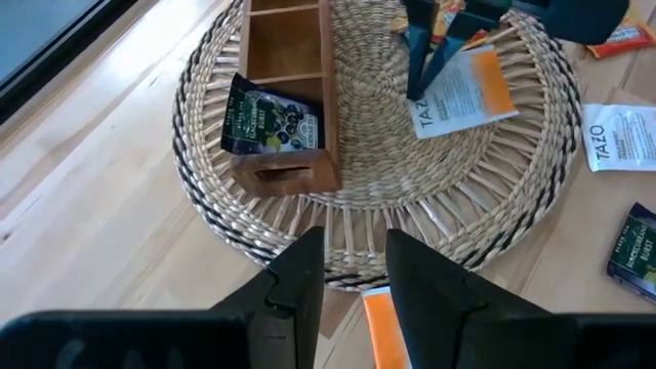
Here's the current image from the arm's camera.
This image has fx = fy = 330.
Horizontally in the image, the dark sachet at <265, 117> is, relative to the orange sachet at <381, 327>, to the left.
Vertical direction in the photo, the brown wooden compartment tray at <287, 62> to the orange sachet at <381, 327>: down.
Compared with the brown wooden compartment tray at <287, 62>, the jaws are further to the right in the image.
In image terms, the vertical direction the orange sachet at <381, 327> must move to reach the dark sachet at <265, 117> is up.
